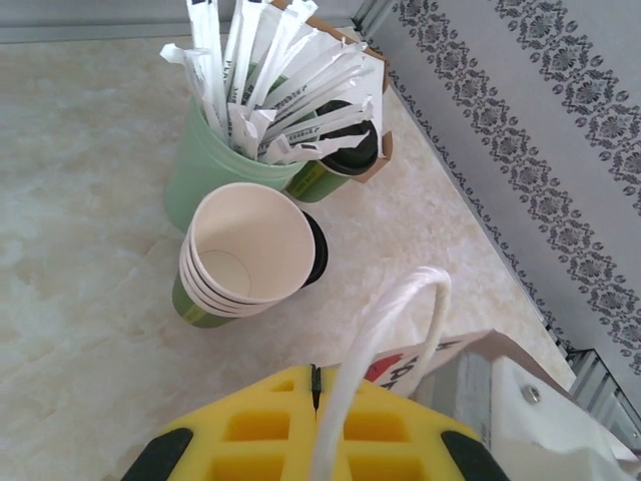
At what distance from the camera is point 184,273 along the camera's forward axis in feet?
0.906

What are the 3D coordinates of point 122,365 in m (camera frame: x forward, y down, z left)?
(0.339, 0.105, 0.166)

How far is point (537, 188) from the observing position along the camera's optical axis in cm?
65.1

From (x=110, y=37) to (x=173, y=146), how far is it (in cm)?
16.1

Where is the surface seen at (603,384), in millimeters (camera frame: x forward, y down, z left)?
(649, 234, -483)

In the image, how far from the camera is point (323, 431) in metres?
0.063

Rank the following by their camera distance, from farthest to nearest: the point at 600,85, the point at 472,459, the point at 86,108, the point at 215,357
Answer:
the point at 600,85 > the point at 86,108 > the point at 215,357 > the point at 472,459

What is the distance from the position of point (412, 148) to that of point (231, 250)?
0.410 metres

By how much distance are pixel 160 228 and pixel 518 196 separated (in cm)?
58.5

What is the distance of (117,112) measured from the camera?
0.427 m

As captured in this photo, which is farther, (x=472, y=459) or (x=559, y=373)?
(x=559, y=373)

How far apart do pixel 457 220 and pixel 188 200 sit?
44.0 cm

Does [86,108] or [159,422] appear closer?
[159,422]

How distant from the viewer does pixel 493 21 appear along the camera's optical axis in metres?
0.611

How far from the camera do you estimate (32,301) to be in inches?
12.83

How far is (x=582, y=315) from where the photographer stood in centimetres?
66.6

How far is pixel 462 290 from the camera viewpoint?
57.7 centimetres
